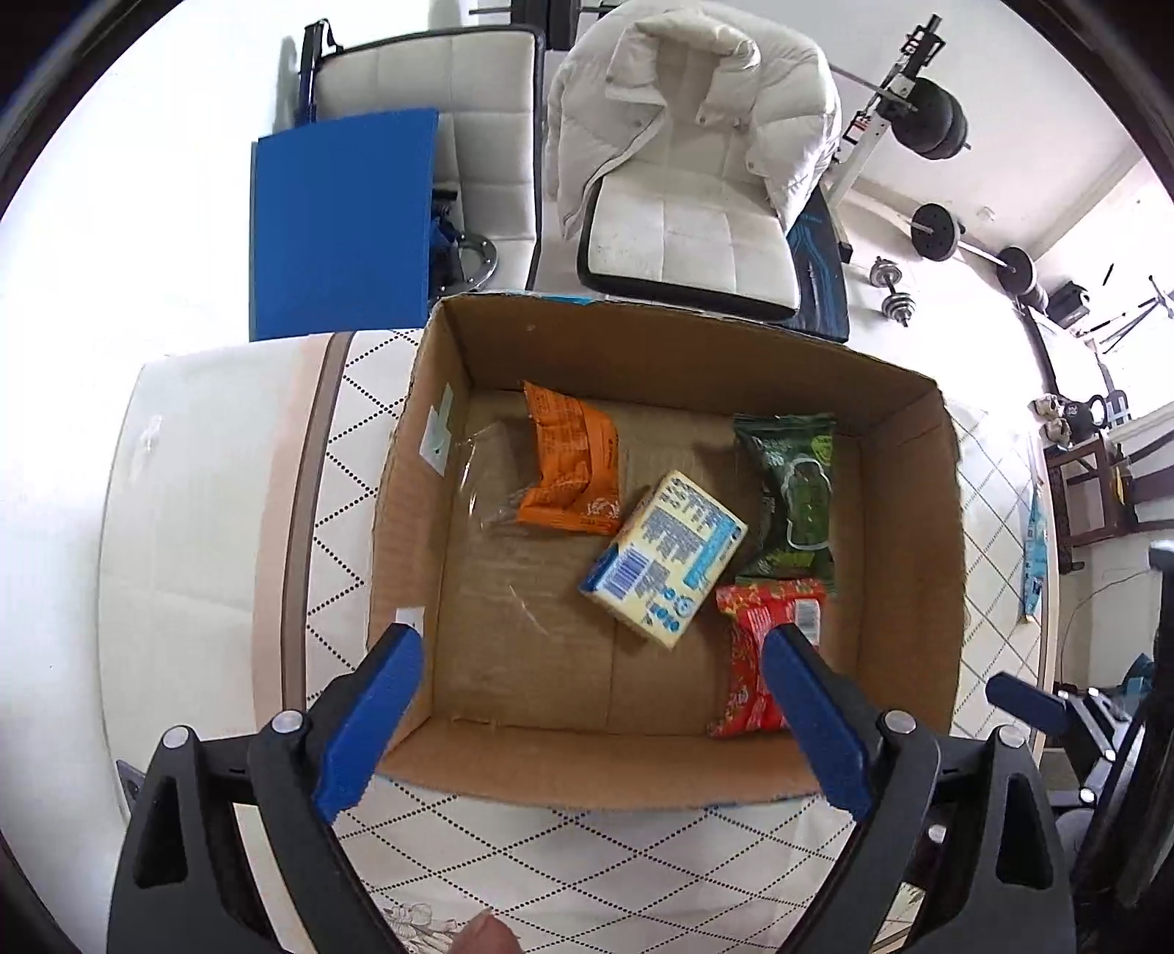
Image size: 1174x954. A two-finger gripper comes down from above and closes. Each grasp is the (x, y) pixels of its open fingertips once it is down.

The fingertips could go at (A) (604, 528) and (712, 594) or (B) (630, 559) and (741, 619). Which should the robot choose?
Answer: A

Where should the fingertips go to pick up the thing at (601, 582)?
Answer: [[607, 520], [712, 599]]

